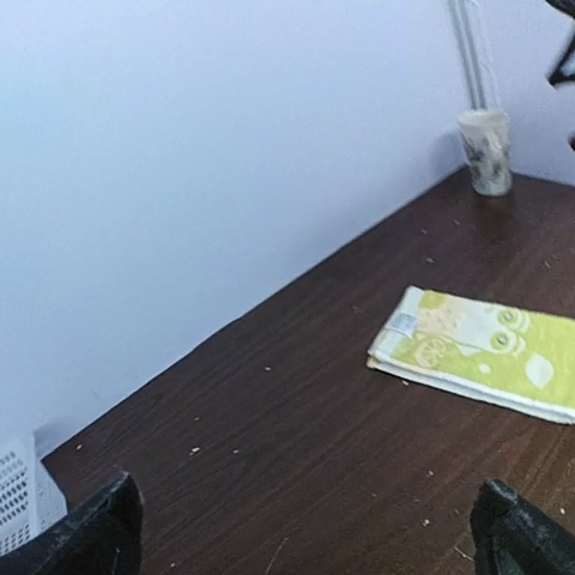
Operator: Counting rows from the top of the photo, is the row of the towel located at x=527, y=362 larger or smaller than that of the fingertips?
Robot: Smaller.
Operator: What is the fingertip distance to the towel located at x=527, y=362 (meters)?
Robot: 0.350 meters.
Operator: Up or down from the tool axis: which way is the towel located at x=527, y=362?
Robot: Down.
